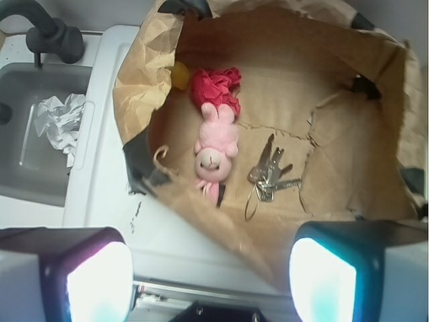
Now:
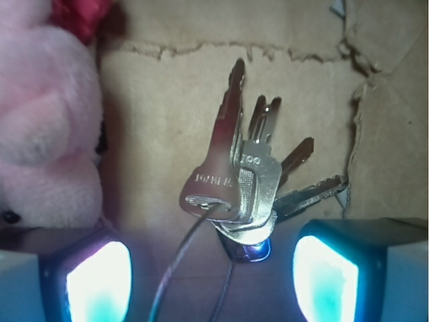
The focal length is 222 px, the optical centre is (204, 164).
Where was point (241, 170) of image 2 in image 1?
[269, 169]
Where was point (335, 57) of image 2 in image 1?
[305, 138]
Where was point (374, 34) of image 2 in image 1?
[321, 132]
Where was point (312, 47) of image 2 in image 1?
[298, 133]
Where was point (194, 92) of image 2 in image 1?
[256, 142]
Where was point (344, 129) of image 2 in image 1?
[303, 163]
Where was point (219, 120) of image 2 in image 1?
[263, 153]
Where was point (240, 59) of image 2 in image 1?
[272, 133]
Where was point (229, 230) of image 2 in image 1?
[262, 187]
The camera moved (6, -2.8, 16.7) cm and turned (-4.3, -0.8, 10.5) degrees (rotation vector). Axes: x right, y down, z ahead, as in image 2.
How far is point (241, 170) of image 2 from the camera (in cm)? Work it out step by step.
Match in image 1: (269, 169)
Lens distortion: small
With the camera's turn undone = (269, 169) rotated by (4.3, 0.8, -10.5) degrees = (271, 140)
Shift in x = 271 - 241 = 30 px
Pixels from centre = 271 - 204 = 67 px
Depth = (focal length * move right - pixels from centre * move ahead) / shift = (222 * 6 - 67 * 16.7) / 30 = (1332 - 1118.9) / 30 = 213.1 / 30 = 7.1 cm
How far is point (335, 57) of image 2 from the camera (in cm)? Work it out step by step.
Match in image 1: (305, 138)
Lens distortion: too large to triangulate
Depth ≈ 8.5 cm
